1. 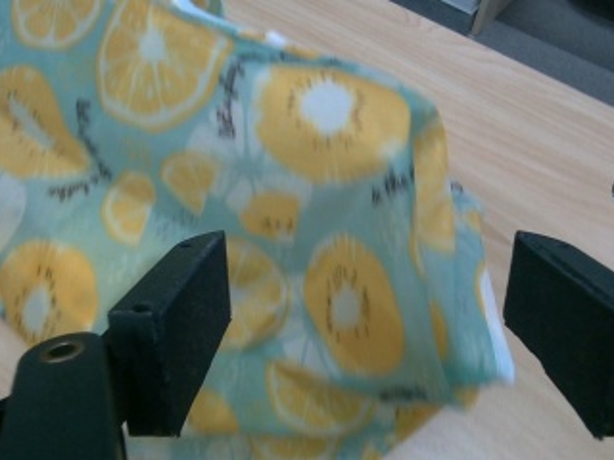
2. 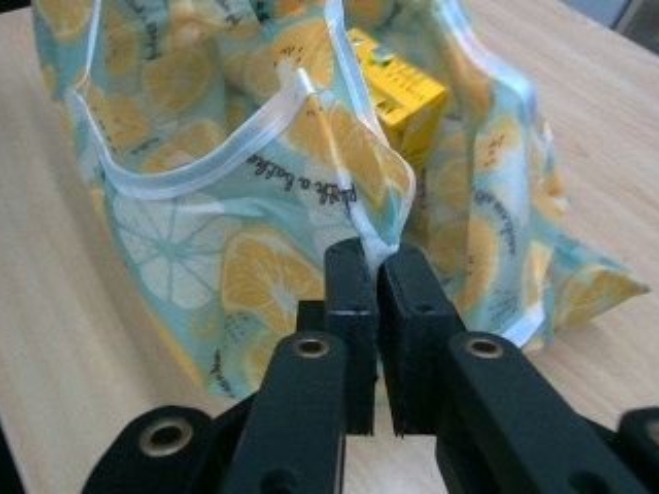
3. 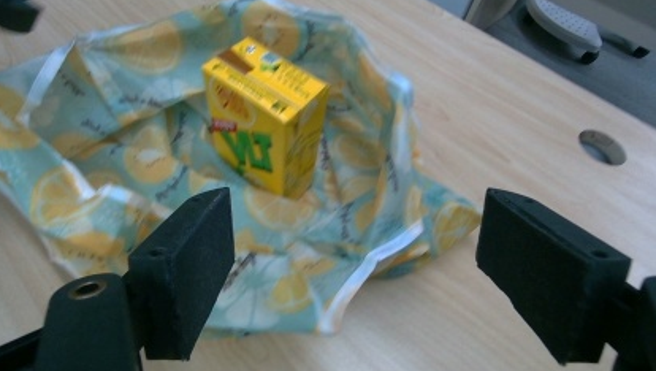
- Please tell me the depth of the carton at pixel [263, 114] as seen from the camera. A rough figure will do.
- 19 centimeters
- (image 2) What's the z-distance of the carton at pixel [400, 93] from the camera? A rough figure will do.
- 20 centimeters
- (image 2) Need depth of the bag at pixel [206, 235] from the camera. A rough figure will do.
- 14 centimeters
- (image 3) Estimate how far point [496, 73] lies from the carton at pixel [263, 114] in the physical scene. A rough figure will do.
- 34 centimeters
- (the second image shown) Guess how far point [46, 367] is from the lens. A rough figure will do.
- 23 centimeters
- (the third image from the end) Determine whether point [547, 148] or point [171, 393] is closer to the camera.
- Point [171, 393]
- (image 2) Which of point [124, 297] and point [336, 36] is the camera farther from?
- Point [124, 297]
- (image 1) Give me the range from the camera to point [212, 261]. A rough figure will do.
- 9 centimeters
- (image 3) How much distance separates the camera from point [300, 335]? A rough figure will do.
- 22 centimeters
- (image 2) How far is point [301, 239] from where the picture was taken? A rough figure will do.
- 12 centimeters
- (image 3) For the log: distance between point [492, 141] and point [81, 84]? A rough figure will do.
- 35 centimeters
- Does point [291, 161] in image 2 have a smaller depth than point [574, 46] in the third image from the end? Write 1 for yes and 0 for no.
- 1
